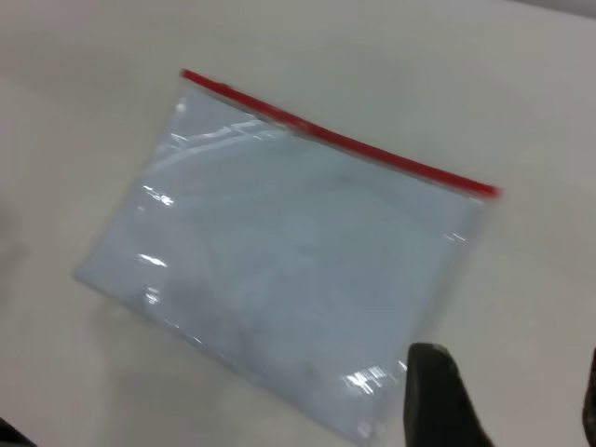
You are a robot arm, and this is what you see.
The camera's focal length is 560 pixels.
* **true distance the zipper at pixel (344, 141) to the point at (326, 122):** 30 mm
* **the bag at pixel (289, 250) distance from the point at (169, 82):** 238 mm
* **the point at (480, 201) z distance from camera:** 473 mm
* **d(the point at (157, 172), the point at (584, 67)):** 402 mm
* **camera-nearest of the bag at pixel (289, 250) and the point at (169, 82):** the bag at pixel (289, 250)
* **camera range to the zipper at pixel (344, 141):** 522 mm
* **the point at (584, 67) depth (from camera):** 506 mm
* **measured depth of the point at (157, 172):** 552 mm
